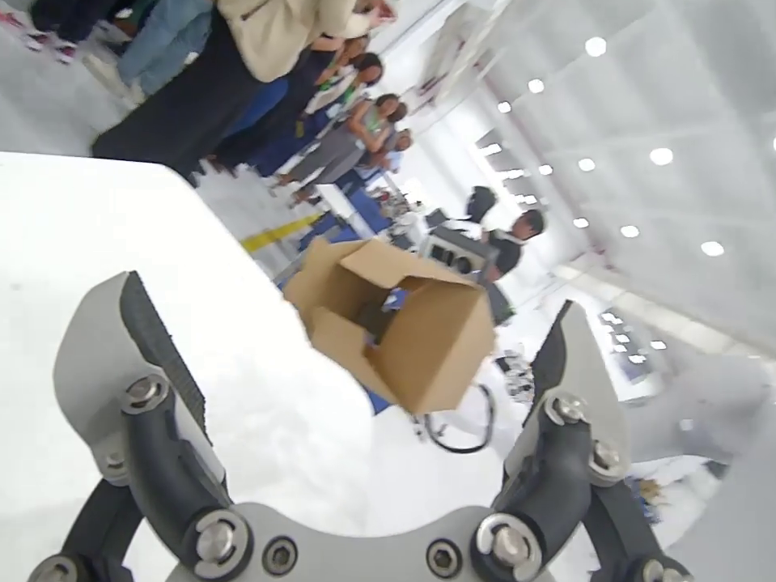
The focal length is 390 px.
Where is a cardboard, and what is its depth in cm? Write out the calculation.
Location: (427, 356)
Endpoints: (354, 375), (424, 259)
Size in pixels = sqrt((424 - 354)^2 + (375 - 259)^2) = 135 px
Actual size ≈ 8.0 cm
Depth = focal length * actual size / size in pixels = 390 * 8.0 / 135 = 23.1 cm
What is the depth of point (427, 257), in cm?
38.3
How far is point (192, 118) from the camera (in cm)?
161.7
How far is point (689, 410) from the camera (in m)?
0.50
